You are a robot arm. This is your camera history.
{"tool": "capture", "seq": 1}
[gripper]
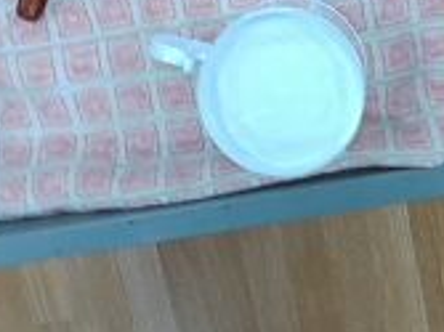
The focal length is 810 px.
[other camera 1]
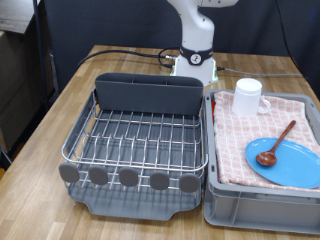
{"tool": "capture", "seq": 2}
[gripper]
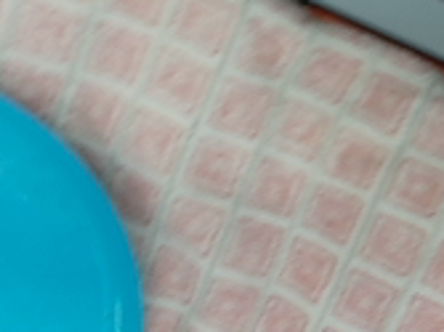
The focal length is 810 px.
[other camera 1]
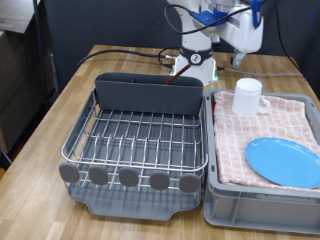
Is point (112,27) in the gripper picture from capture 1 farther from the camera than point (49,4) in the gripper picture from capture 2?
Yes
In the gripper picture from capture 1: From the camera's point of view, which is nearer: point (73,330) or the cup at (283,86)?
cup at (283,86)
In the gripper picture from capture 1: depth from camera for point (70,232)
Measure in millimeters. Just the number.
406
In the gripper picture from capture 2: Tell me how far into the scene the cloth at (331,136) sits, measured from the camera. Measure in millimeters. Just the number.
261
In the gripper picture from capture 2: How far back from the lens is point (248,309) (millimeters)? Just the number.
282
